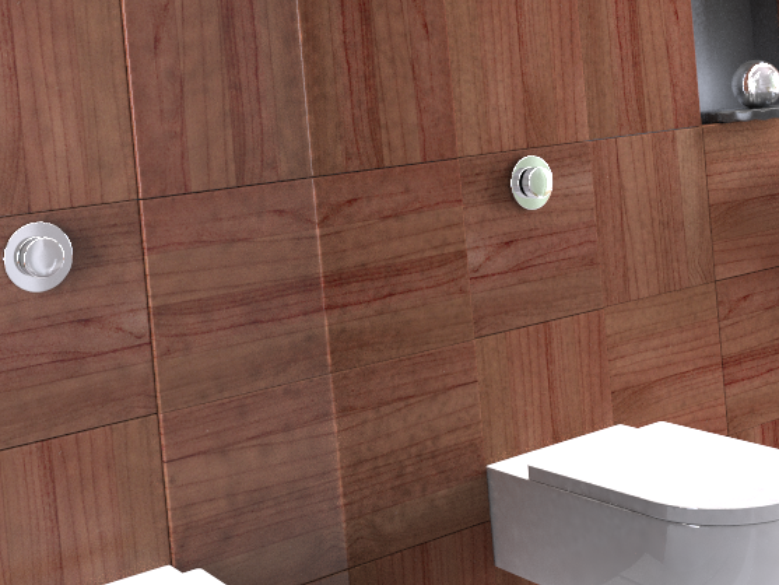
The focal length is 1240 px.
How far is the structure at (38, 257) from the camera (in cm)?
172.8
